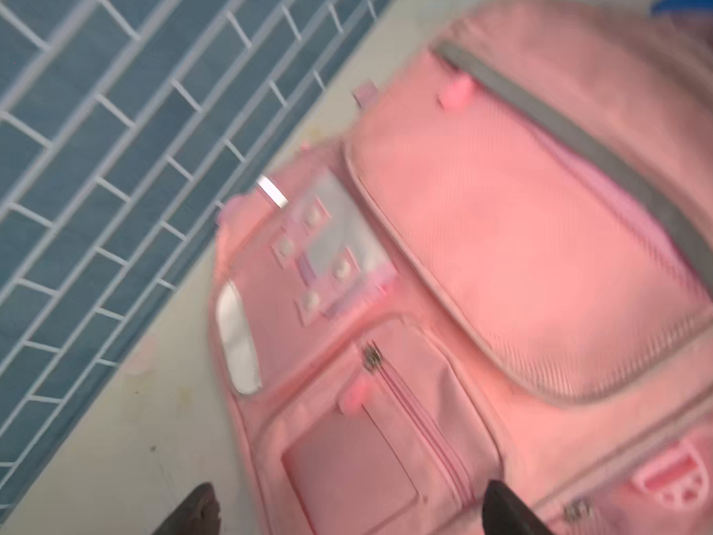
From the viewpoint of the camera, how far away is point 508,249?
0.703 feet

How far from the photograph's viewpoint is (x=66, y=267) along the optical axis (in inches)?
14.85

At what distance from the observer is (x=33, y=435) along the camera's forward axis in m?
0.42

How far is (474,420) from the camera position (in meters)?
0.20

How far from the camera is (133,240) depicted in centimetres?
41.8

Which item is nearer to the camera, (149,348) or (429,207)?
(429,207)

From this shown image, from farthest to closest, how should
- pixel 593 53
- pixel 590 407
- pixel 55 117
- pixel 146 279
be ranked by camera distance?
pixel 146 279 > pixel 55 117 > pixel 593 53 > pixel 590 407

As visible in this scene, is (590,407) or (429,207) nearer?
(590,407)

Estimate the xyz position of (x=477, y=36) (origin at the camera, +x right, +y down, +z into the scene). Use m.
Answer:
(0.090, -0.159, 0.277)

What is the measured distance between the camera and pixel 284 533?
231 mm

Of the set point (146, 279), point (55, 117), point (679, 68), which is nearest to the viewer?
point (679, 68)

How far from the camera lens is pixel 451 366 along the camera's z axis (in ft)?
0.70

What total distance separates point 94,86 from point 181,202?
0.14m

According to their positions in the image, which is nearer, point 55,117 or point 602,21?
point 602,21

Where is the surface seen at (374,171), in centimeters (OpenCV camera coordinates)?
(1.2, -6.6, 26.9)

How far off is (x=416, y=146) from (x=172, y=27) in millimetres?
287

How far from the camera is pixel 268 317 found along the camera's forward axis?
0.31 meters

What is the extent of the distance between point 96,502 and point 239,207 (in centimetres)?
33.7

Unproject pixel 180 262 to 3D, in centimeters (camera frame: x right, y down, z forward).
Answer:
(-24.1, -0.4, 47.3)

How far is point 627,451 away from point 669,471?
0.03m

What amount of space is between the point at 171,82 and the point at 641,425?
0.47 metres

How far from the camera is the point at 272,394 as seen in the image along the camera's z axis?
11.09 inches

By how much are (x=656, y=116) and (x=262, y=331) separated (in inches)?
11.91
